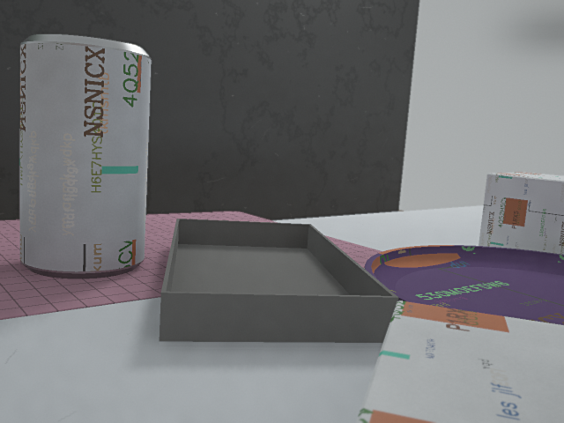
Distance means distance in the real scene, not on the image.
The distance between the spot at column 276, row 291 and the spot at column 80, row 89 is 139mm.
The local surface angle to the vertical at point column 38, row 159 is 0°.
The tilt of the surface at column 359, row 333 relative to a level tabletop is 90°.
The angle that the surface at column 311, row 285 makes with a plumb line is 90°.
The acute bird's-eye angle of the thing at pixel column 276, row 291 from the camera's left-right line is 81°.
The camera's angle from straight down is 82°.
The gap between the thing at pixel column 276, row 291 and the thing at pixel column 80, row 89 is 16mm.
